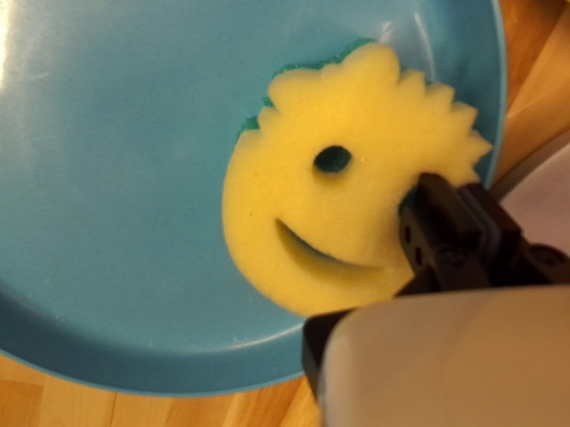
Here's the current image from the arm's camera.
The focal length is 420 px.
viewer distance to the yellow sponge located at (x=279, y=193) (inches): 6.0
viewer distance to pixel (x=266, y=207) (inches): 6.1
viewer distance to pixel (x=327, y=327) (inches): 3.9
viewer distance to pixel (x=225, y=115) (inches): 6.8
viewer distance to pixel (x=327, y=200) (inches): 6.0
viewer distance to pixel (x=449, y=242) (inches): 4.9
